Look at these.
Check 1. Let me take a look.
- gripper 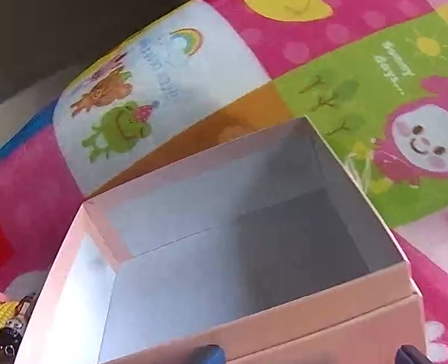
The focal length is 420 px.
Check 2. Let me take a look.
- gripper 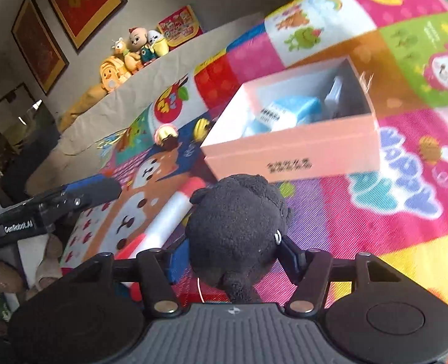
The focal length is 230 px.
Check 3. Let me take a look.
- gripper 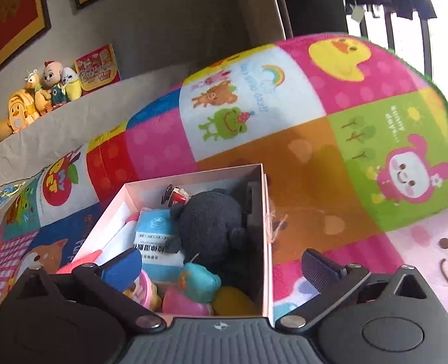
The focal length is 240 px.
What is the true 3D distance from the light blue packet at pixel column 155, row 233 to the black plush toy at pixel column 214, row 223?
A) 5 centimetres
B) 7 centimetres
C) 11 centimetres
B
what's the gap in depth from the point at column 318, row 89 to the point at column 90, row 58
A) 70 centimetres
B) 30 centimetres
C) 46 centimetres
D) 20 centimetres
A
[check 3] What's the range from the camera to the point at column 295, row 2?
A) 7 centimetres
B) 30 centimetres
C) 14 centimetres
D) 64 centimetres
D
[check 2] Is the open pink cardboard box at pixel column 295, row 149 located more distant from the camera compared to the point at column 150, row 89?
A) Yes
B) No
B
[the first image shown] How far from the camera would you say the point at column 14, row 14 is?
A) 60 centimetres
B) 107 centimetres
B
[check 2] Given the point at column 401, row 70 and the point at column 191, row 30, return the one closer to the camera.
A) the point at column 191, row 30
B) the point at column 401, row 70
B
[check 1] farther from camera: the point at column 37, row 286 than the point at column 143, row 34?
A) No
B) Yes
A
